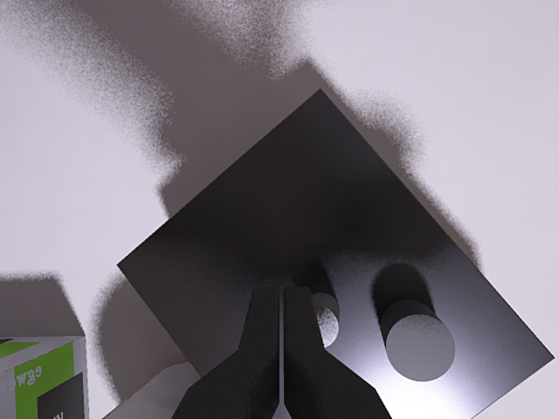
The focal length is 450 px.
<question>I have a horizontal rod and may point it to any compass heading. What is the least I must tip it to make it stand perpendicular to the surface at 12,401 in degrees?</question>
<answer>0</answer>
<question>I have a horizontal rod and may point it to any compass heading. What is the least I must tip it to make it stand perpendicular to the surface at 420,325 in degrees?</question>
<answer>90</answer>
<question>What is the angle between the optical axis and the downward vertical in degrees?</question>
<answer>9</answer>
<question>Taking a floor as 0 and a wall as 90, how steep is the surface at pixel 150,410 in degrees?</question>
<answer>90</answer>
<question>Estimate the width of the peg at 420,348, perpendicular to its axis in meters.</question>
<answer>0.02</answer>
